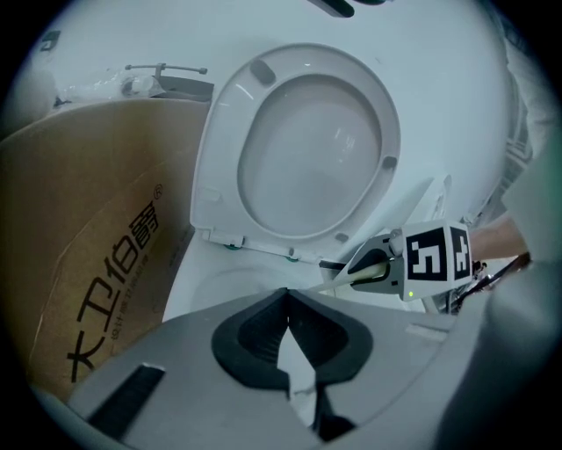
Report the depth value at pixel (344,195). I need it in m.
0.26
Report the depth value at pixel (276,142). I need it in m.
0.19
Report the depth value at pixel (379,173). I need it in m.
0.22
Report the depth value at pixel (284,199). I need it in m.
0.25
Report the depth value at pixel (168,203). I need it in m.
0.28
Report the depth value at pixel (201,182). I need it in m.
0.19
